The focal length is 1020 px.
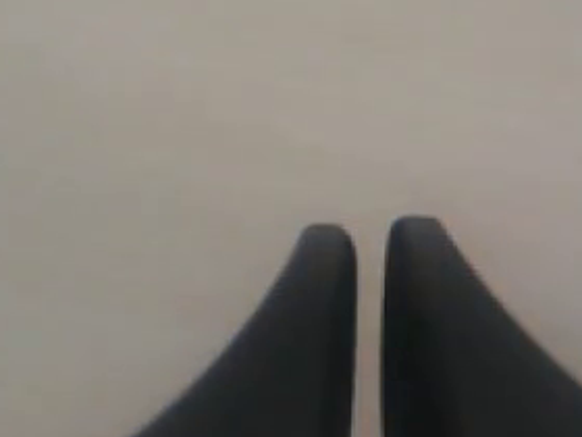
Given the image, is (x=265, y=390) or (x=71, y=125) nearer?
(x=265, y=390)

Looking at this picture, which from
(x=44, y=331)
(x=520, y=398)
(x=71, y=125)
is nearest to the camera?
(x=520, y=398)

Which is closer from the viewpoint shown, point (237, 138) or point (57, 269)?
point (57, 269)

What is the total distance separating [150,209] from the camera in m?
0.403

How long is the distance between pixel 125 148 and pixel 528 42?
216 mm

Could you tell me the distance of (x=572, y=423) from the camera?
7.5cm

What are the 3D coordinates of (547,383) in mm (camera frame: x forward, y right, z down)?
(82, 20, 13)

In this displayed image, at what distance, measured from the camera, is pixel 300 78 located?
47.7 cm

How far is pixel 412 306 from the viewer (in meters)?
0.096

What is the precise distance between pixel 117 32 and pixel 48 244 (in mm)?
150

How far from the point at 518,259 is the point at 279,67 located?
0.156m

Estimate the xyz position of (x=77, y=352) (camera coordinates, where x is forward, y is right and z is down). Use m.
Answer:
(0.349, -0.068, 0.042)

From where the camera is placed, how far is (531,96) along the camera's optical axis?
1.559ft

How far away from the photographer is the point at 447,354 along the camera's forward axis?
0.283ft

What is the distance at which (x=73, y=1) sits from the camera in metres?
0.519

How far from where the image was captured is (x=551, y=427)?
7.4 centimetres

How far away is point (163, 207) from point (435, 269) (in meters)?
0.309

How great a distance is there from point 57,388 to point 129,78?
0.174 meters

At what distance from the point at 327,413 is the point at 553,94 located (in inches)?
16.70

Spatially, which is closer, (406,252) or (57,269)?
(406,252)

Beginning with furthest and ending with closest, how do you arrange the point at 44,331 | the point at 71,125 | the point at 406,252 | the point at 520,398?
the point at 71,125 > the point at 44,331 > the point at 406,252 > the point at 520,398

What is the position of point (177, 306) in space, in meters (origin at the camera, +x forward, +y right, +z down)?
(0.366, -0.039, 0.030)

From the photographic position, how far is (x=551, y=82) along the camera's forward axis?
48.7cm
